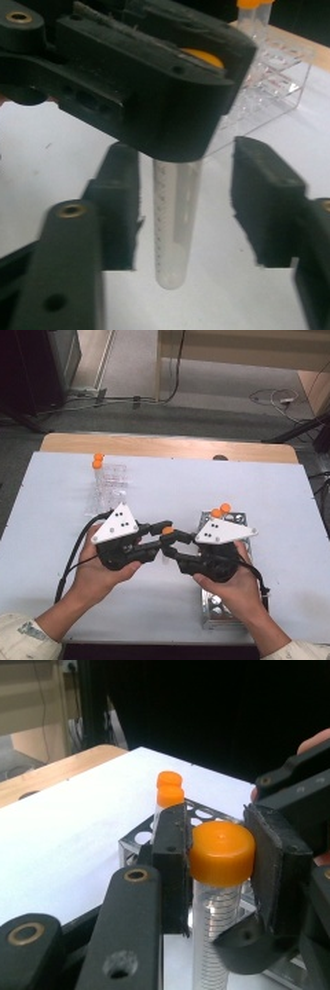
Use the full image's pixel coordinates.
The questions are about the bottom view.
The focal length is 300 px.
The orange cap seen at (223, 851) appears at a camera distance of 0.090 m.
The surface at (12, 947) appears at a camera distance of 0.057 m.
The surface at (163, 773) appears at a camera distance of 0.255 m.
